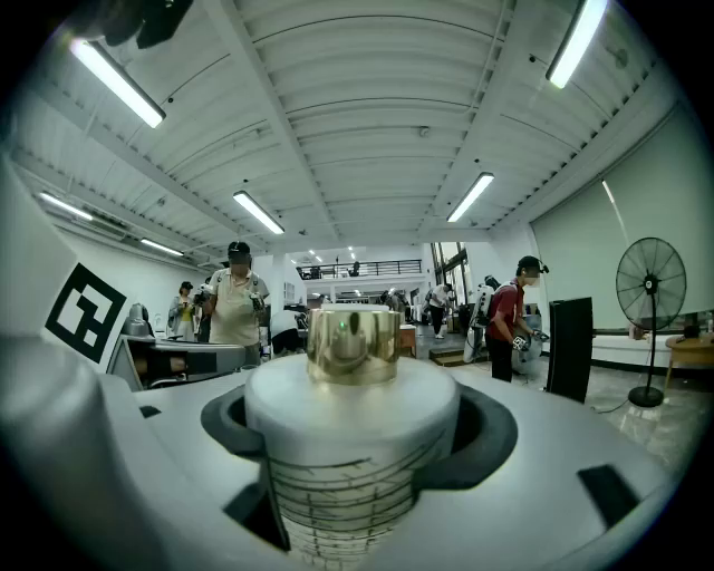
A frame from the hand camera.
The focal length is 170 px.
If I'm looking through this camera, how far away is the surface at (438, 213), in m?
2.820 m.

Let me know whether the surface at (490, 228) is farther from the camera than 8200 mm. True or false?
False.

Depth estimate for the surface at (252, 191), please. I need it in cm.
201.1 cm.

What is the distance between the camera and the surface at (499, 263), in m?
3.255 m.

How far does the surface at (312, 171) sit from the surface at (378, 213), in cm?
143.0 cm.

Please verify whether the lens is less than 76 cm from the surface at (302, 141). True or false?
False.

